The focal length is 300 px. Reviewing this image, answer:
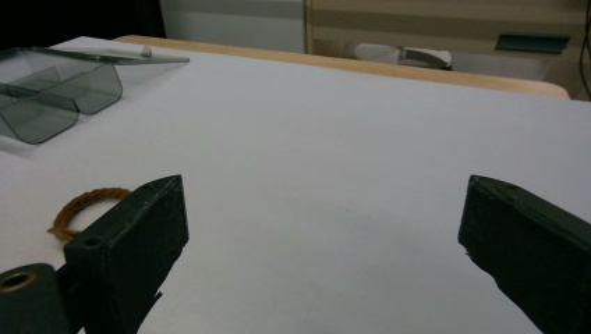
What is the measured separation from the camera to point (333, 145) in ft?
0.884

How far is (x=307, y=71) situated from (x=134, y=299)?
370 mm

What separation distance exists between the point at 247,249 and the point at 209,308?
0.130 feet

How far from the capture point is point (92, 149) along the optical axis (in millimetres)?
284

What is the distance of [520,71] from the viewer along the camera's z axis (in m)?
1.170

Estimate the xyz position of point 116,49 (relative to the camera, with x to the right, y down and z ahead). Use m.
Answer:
(-0.306, -0.202, 0.516)

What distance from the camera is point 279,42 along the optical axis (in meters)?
1.506

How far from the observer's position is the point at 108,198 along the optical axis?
0.747 ft

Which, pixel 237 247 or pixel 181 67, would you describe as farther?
pixel 181 67

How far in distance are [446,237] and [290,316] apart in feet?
0.349

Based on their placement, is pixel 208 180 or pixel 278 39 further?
pixel 278 39

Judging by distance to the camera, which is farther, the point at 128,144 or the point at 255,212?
the point at 128,144

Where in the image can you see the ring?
(85, 202)

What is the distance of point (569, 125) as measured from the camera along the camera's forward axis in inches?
10.85

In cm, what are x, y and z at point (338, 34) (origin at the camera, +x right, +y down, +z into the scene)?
(19.7, -60.9, 138.4)

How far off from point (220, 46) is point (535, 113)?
1.622ft

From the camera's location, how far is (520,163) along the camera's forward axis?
23.8 centimetres

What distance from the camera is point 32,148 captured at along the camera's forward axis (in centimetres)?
29.1
